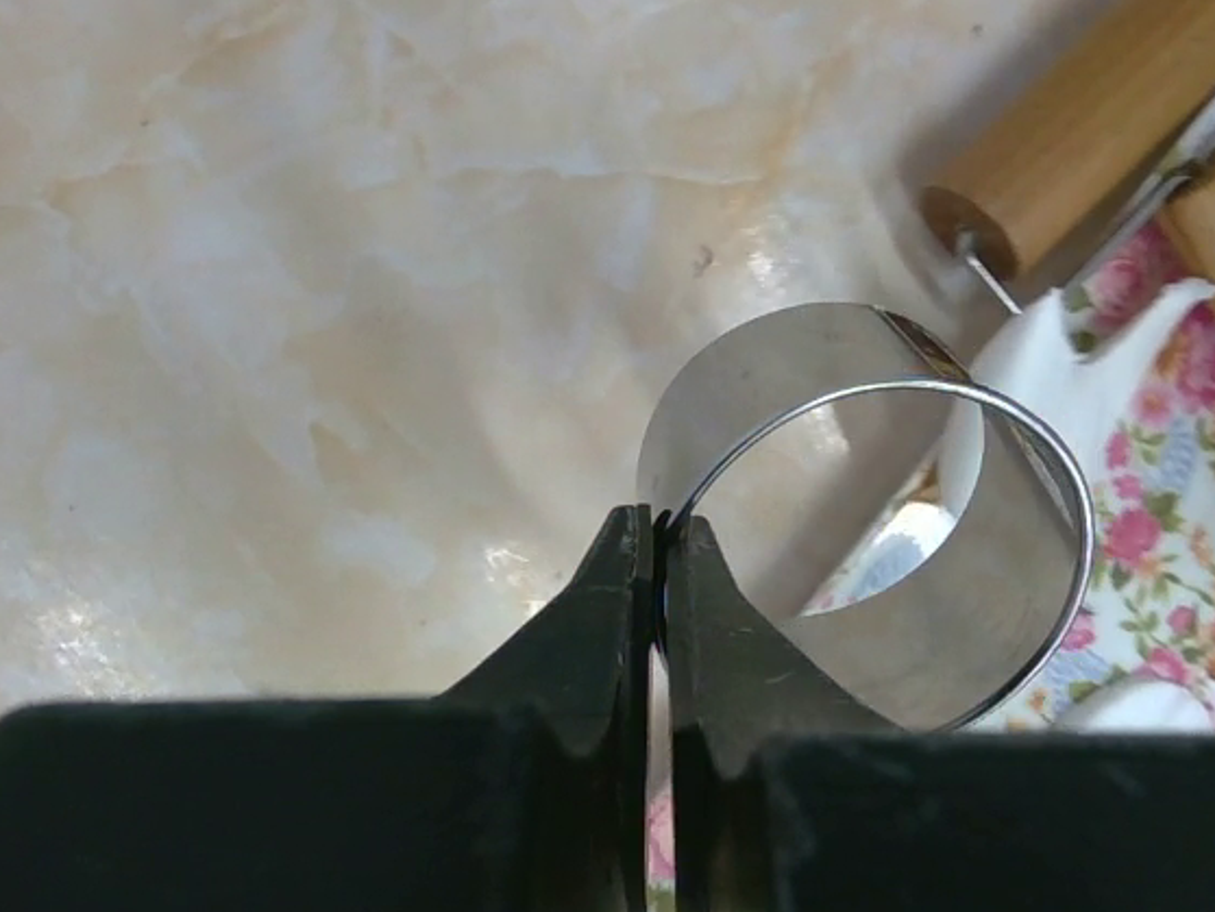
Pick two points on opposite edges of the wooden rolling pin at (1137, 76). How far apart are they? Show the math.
Actual span ≈ 3.1 cm
Edges: (1091, 27), (1182, 123)
Apparent span = √((1182 - 1091)² + (123 - 27)²) = 132 px
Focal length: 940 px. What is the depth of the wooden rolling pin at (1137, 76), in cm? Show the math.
Depth = focal length × actual span / apparent span = 940 × 3.1 / 132 = 22.1 cm
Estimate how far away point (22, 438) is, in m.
0.18
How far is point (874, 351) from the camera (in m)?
0.14
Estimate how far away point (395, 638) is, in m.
0.21
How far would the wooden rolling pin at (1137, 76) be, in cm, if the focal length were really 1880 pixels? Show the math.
Depth = focal length × actual span / apparent span = 1880 × 3.1 / 132 = 44.2 cm
